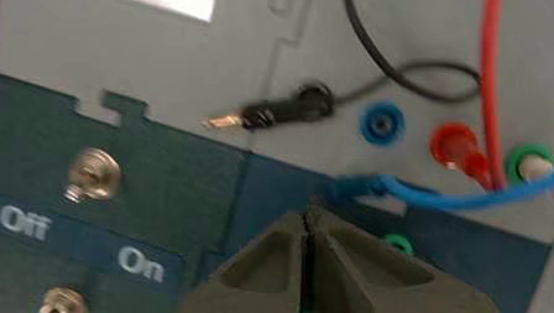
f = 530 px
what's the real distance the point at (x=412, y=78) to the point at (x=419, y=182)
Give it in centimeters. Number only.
3.3
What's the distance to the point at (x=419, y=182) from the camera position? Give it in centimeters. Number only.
16.6
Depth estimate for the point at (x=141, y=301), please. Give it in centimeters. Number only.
18.8
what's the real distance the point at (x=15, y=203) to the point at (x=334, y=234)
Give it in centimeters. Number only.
12.9
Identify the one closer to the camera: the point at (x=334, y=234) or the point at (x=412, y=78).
point at (x=334, y=234)
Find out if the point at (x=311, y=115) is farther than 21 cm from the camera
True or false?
False.
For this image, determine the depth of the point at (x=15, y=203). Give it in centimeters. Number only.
18.9
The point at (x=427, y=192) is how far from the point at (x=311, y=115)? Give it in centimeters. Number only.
4.4
